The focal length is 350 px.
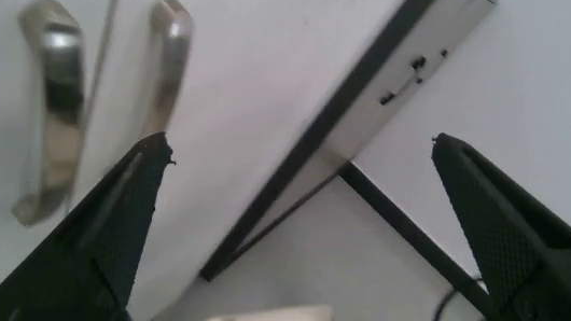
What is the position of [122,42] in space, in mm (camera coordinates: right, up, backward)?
(-72, 52, -152)

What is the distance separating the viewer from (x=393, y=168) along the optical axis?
1263mm

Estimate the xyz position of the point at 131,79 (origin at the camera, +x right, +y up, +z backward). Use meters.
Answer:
(-0.076, 0.040, -0.169)

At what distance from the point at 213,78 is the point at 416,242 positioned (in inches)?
47.82

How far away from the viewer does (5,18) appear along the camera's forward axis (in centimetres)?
10.6

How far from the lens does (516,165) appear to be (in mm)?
1040

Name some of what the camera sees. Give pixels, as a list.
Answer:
- handles [54,110]

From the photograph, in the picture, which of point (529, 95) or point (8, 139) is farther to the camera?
point (529, 95)

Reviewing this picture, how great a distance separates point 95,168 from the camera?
18.5 centimetres

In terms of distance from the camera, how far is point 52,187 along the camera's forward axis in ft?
0.50

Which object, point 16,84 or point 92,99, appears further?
point 92,99

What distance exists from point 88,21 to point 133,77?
3.9 centimetres

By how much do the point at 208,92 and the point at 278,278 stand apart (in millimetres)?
835

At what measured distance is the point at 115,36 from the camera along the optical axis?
0.482 feet

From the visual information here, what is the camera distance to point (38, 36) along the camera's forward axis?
0.11 meters

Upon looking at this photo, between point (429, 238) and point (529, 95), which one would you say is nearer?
point (529, 95)

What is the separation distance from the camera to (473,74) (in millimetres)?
1034

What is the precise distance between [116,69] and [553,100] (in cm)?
112.3
